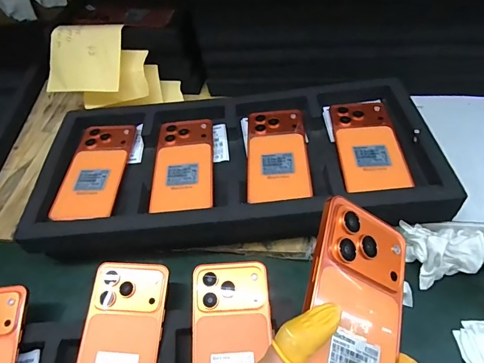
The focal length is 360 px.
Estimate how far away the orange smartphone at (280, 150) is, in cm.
45.5
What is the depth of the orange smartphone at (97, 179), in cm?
46.4
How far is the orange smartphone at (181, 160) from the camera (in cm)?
45.8
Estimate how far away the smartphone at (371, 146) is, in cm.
44.8
